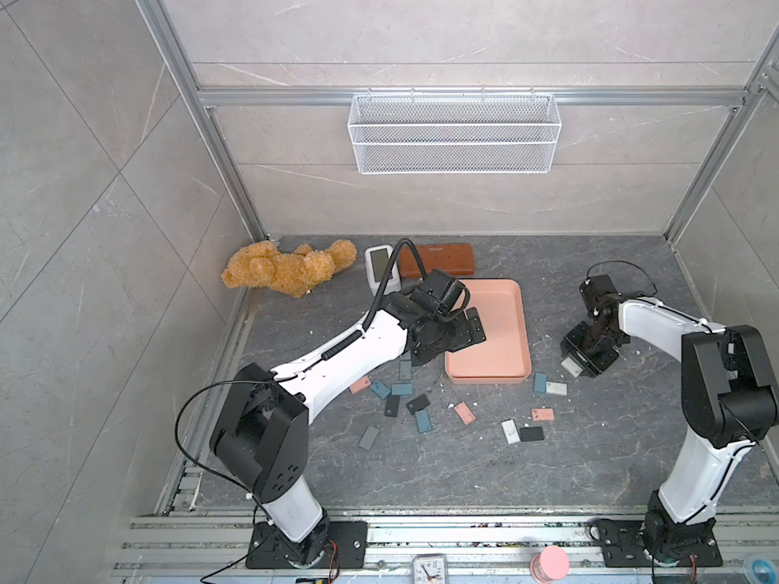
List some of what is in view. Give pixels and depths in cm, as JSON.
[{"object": "white eraser front", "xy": [509, 427], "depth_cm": 88.1}, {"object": "grey eraser", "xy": [368, 436], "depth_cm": 87.4}, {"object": "pink round cap", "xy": [551, 563], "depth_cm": 65.5}, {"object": "teal eraser pile", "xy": [378, 388], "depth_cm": 93.3}, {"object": "black eraser front", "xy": [526, 433], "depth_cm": 88.7}, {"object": "small analog clock", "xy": [429, 574], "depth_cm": 70.8}]
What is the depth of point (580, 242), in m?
1.227
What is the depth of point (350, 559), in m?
0.733
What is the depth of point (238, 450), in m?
0.467
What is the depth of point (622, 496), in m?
0.810
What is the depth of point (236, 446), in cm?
46.9
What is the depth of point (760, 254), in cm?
95.2
